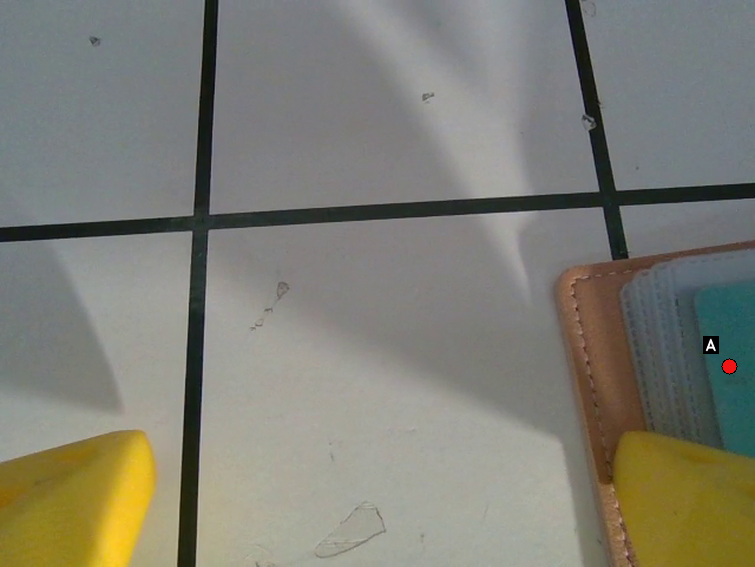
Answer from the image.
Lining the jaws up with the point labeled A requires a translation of 6.8cm to the right and 1.8cm up.
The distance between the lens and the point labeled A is 9.1cm.
